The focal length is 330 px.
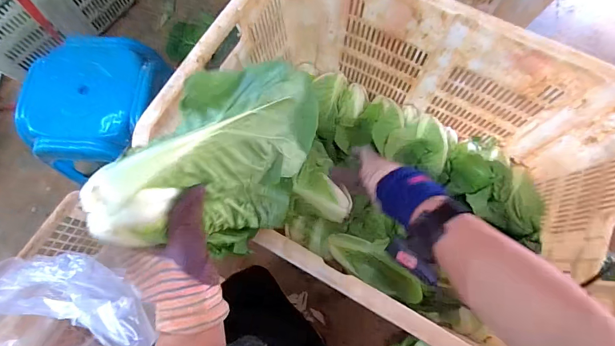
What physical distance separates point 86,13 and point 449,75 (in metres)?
0.90

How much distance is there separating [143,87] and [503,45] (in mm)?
635

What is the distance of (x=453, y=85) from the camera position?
660 millimetres

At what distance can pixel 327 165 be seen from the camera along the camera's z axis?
613mm

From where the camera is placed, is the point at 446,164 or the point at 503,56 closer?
the point at 503,56

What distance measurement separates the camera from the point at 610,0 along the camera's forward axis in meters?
0.93

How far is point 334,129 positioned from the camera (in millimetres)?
706

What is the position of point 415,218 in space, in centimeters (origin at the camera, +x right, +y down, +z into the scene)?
(12.6, 5.4, 39.1)

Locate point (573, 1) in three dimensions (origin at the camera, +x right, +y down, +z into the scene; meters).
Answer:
(0.756, -0.488, 0.946)

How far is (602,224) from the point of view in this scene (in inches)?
19.41

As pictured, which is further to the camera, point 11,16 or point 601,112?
point 11,16

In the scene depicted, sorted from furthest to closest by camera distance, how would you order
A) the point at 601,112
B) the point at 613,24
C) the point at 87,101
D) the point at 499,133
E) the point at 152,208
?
the point at 613,24 > the point at 499,133 > the point at 87,101 > the point at 601,112 > the point at 152,208

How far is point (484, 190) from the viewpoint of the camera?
637mm

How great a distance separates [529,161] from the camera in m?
0.71

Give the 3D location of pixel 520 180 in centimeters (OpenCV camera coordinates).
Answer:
(43.7, 1.5, 68.2)

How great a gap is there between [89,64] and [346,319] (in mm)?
716

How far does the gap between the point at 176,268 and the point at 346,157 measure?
46.6 centimetres

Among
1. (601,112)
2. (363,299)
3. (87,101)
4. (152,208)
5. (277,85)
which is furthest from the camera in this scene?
(87,101)

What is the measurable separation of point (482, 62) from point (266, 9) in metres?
0.39

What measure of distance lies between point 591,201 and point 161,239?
25.56 inches

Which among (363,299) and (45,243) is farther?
(45,243)

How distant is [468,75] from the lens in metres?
0.62

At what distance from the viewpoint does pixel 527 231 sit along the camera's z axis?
621 mm
